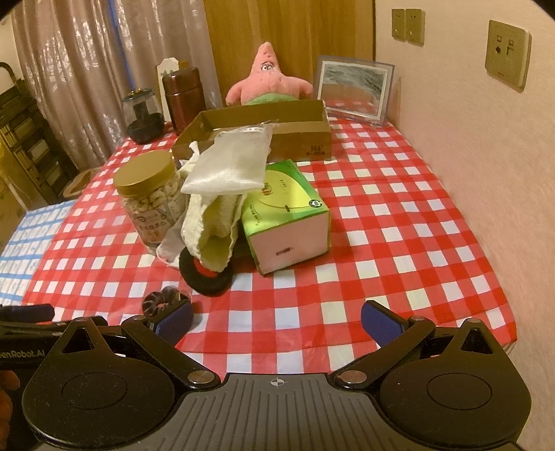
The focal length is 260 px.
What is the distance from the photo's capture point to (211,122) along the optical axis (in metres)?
0.66

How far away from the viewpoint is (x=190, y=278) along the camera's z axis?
32.6 centimetres

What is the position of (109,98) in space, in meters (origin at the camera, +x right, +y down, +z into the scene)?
(-1.195, -1.012, 1.354)

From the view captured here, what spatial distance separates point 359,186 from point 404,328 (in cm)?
38.4

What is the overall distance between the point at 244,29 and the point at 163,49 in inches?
39.96

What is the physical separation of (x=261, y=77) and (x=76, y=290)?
645mm

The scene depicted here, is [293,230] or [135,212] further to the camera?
[135,212]

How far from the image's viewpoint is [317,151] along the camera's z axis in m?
0.49

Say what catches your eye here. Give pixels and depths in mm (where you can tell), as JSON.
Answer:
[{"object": "green tissue box", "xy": [288, 214], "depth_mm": 281}, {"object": "wall", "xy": [485, 156], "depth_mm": 282}, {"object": "towel", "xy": [211, 225], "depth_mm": 292}, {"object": "scrunchie", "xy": [161, 302]}]

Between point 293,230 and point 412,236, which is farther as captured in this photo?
point 412,236

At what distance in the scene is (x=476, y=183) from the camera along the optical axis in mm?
319

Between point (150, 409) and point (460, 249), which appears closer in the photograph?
point (150, 409)

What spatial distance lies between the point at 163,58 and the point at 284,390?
1.80m

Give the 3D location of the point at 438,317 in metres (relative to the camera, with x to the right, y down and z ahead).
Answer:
(0.193, 0.092, 0.257)

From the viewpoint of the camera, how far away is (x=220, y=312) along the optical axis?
300 millimetres

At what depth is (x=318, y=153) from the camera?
0.49 metres

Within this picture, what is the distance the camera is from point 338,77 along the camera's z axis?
58.4cm

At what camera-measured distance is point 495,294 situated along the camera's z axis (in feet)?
0.85
